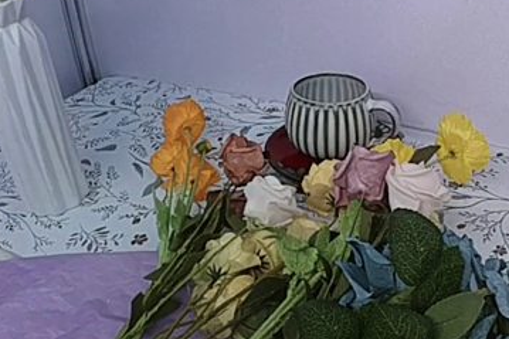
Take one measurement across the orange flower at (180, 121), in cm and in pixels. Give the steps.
Real span ≈ 5.0 cm
Edges: (165, 121), (206, 121)
Span in pixels = 206 - 165 = 41 px
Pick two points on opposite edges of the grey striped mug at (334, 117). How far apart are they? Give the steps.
Real span ≈ 12.0 cm
Edges: (287, 117), (399, 117)
Span in pixels = 399 - 287 = 112 px
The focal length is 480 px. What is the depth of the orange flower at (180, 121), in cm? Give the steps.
Depth = focal length × real span / span in pixels = 480 × 5.0 / 41 = 58.5 cm
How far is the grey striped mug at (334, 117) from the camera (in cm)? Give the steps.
Depth = focal length × real span / span in pixels = 480 × 12.0 / 112 = 51.4 cm
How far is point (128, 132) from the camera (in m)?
0.681
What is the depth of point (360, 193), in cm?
32.3
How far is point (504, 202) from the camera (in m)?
0.419
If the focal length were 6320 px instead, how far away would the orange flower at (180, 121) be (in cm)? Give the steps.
Depth = focal length × real span / span in pixels = 6320 × 5.0 / 41 = 770.7 cm
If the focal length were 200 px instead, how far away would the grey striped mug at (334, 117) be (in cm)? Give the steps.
Depth = focal length × real span / span in pixels = 200 × 12.0 / 112 = 21.4 cm
